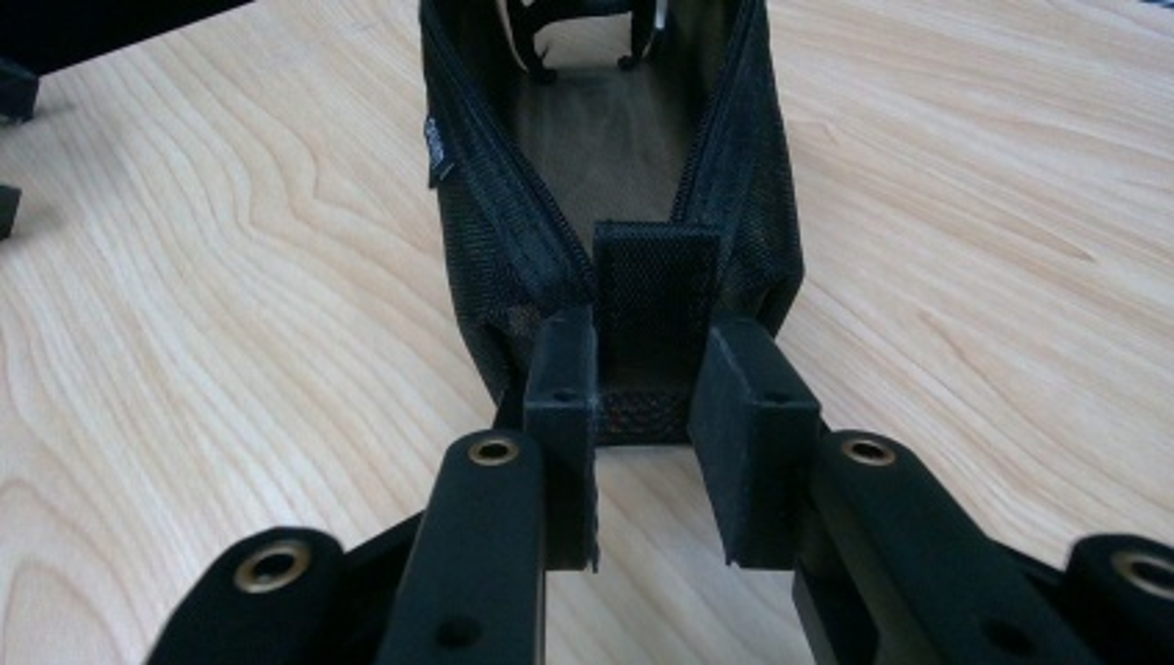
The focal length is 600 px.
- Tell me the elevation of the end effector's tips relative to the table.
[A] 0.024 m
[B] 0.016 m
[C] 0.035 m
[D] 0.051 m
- [D] 0.051 m
